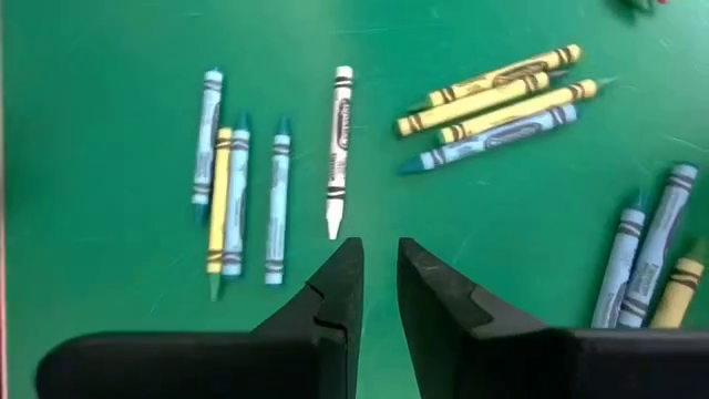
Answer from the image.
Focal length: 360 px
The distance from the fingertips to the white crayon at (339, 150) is 89 millimetres.
